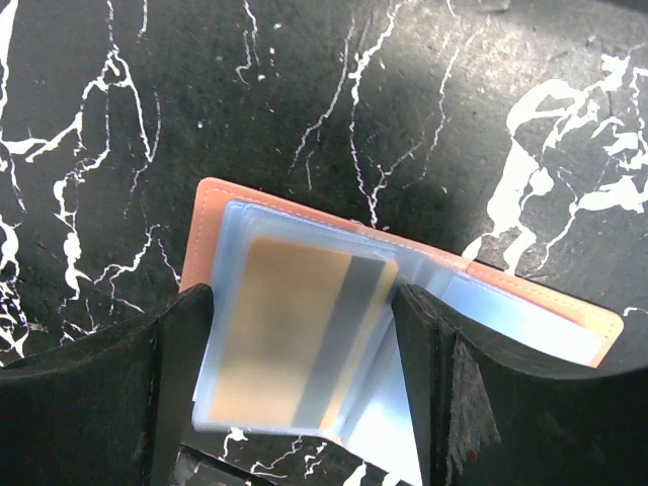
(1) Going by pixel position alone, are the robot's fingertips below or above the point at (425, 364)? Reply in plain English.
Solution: The robot's fingertips appear above the point at (425, 364) in the camera image.
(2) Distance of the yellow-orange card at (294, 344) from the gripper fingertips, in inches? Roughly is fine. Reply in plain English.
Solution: Distance from the fingertips to the yellow-orange card at (294, 344): 1 inch.
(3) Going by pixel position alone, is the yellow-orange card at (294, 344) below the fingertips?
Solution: Yes.
